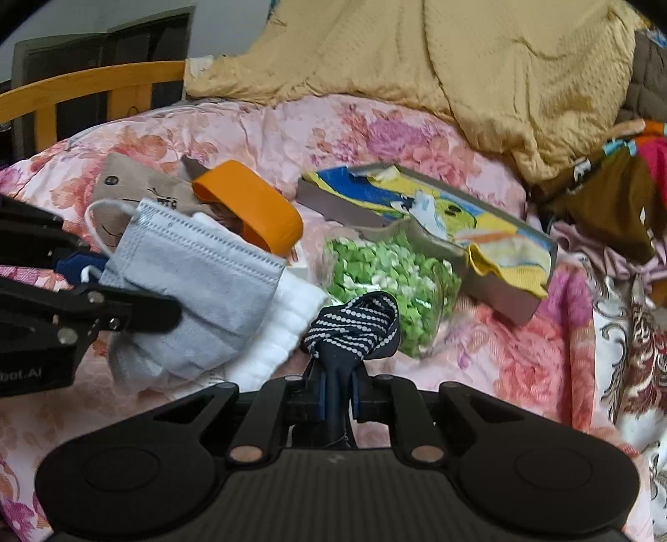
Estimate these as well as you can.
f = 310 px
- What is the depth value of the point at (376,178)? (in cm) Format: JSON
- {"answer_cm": 55.2}
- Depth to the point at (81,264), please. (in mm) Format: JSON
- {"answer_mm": 105}
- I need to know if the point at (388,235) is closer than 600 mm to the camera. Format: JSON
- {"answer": true}
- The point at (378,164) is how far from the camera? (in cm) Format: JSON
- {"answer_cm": 55.7}
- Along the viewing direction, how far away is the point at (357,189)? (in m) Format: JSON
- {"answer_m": 0.510}
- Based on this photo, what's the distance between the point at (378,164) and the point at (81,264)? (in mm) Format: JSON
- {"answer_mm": 542}
